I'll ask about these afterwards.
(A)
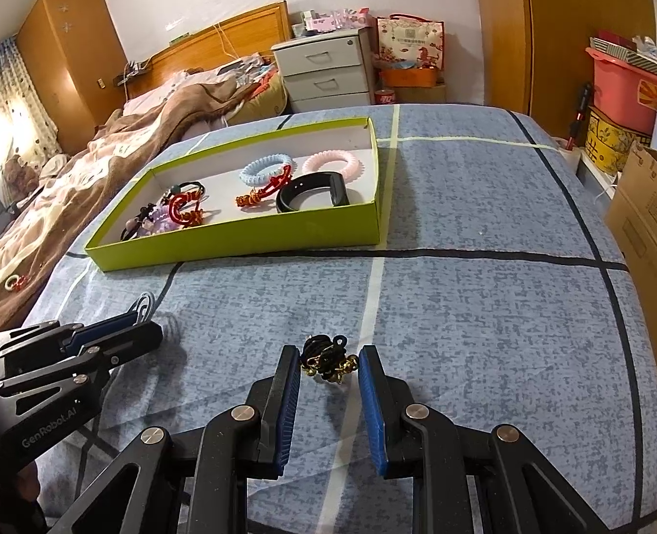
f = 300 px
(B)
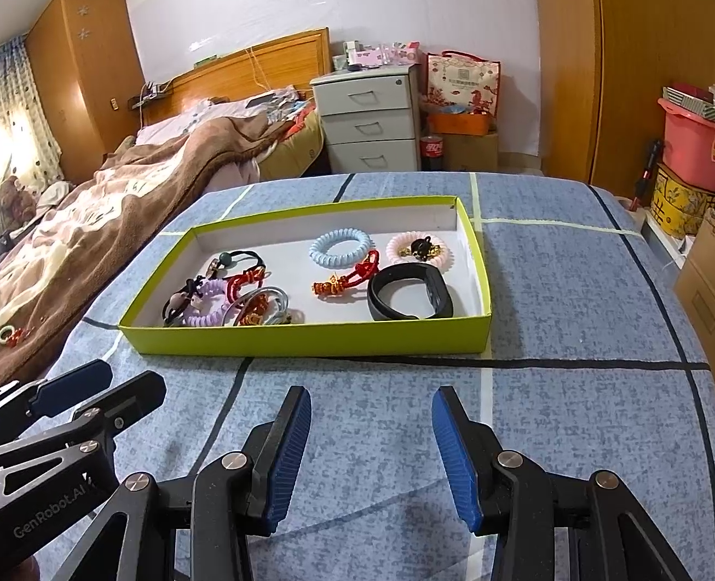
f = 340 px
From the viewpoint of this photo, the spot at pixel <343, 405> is 18.4 centimeters away.
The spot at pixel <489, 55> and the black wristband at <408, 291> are 167.2 centimeters apart.
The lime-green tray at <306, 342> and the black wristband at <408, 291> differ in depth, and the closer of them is the lime-green tray.
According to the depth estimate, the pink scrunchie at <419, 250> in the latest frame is 26.2 centimeters from the camera.
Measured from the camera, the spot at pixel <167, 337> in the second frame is 21.7 centimeters away.
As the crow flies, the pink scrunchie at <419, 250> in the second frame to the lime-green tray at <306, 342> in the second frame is 11.8 centimeters.
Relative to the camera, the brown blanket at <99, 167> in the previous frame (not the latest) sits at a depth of 87.1 centimeters.
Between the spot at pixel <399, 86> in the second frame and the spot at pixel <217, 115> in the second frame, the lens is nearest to the spot at pixel <399, 86> in the second frame.
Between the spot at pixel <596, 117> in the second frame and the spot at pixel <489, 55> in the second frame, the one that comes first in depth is the spot at pixel <596, 117> in the second frame.
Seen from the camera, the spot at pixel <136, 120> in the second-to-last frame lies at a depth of 136.2 centimeters.
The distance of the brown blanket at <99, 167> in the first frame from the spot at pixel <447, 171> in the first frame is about 121.6 centimeters.
